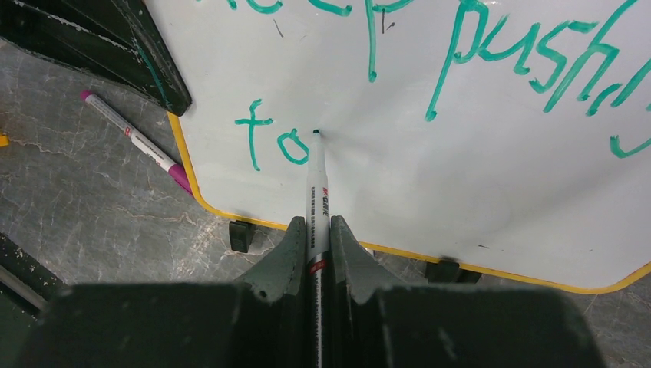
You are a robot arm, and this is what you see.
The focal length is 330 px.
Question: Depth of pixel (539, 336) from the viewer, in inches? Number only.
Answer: 1.2

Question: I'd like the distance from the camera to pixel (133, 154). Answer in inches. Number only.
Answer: 10.9

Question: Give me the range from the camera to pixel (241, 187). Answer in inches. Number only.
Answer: 8.8

